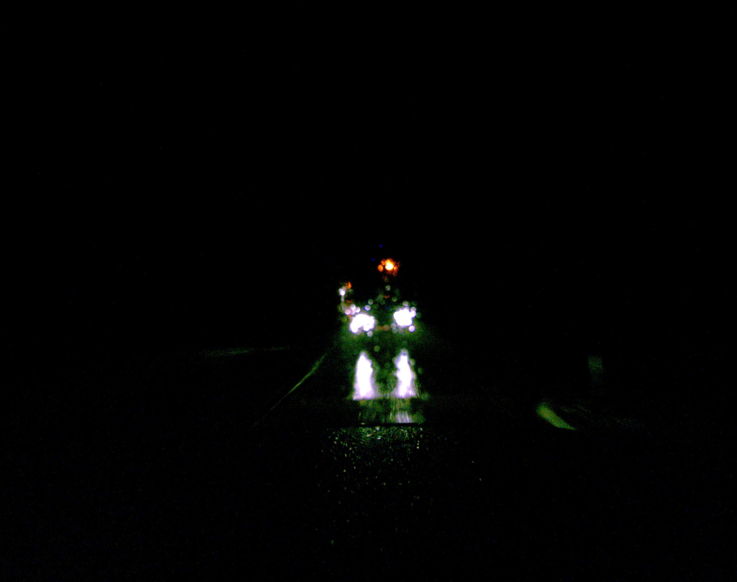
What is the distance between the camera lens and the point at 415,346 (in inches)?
335

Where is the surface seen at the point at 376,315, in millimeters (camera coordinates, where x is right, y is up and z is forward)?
(231, -814, 9805)

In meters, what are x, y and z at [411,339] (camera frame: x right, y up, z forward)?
(1.61, -1.76, 10.01)

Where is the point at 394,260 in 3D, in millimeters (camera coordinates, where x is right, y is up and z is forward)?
(3907, 5270, 40818)

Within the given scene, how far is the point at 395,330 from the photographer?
960cm

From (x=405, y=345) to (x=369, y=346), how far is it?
1.27 metres

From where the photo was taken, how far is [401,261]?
129 feet

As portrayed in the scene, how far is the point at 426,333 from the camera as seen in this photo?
37.2 ft

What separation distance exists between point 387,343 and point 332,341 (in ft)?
6.78

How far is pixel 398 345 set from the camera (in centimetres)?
887

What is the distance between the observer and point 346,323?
16.5 meters

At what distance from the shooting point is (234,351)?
792cm

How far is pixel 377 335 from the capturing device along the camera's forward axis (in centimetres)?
891

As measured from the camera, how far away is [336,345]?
874 cm
